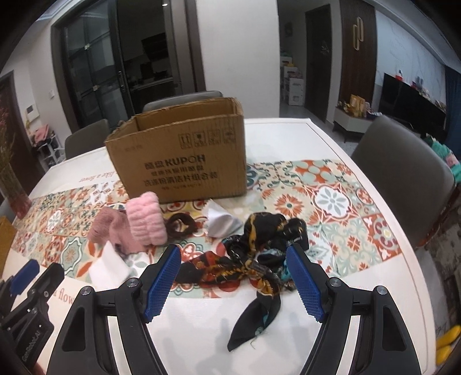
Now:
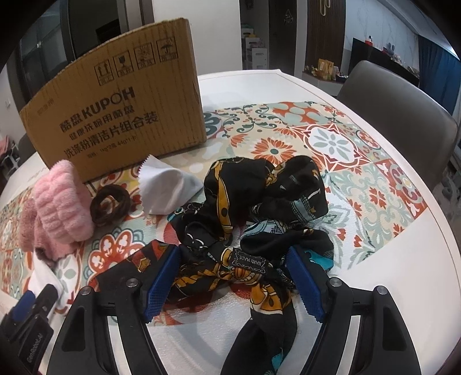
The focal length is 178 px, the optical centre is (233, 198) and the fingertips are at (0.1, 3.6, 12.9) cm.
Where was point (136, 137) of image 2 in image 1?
[201, 184]
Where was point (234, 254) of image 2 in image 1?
[252, 263]
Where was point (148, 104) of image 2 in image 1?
[213, 167]
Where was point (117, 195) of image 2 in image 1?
[185, 220]
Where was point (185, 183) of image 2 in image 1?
[233, 222]
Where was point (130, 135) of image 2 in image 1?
[198, 182]
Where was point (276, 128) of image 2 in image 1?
[294, 186]
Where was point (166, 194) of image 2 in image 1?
[221, 227]
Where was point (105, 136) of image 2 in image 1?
[179, 180]
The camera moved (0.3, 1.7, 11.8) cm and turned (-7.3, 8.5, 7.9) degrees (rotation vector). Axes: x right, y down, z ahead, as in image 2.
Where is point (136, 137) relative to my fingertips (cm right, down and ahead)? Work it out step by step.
Same point in image 1: (201, 184)
Lens distortion: too large to triangulate
Depth by eye ≈ 16.8 cm
Right of the camera ≈ -10.8 cm
Down from the camera ≈ -6.9 cm
Offset = (right, down, depth) - fingertips = (-10.8, -6.9, 16.8) - (0.1, 3.6, 12.9) = (-10.9, -10.5, 3.9) cm
Between the fingers? no
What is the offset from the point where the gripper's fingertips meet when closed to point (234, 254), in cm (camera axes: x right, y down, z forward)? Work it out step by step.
Same point in image 1: (252, 263)
Lens distortion: too large to triangulate
Depth by eye ≈ 10.0 cm
Right of the camera = (x - centre x) · depth / focal length = (234 - 233) · 10.0 / 178 = 0.1 cm
Down from the camera = (y - centre y) · depth / focal length = (254 - 198) · 10.0 / 178 = 3.1 cm
Offset = (right, down, depth) - fingertips = (0.1, 3.1, 10.0) - (0.1, 3.6, 12.9) = (0.0, -0.5, -2.9) cm
Between the fingers? maybe
